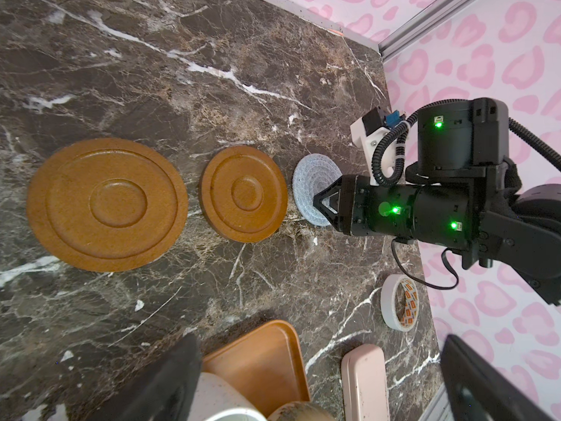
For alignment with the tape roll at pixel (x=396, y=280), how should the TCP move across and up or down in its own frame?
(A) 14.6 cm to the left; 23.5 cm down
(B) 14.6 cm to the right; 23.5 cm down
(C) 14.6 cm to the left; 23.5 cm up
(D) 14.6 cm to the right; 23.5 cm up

(B) 14.6 cm to the right; 23.5 cm down

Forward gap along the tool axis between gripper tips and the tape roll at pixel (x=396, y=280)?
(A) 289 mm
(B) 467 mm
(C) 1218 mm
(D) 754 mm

(A) 289 mm

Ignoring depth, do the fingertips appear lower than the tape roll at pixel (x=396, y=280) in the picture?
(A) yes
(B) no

(A) yes

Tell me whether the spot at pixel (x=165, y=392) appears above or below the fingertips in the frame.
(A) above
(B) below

(B) below

